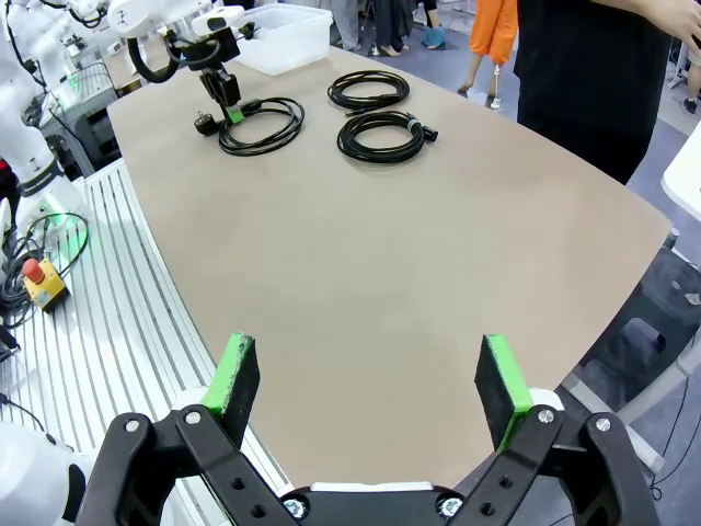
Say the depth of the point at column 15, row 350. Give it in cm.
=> 53.0
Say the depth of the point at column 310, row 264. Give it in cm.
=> 45.3
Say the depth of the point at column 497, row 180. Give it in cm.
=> 52.0
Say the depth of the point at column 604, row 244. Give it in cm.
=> 42.8
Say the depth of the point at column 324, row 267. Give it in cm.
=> 44.7
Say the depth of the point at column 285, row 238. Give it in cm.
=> 48.5
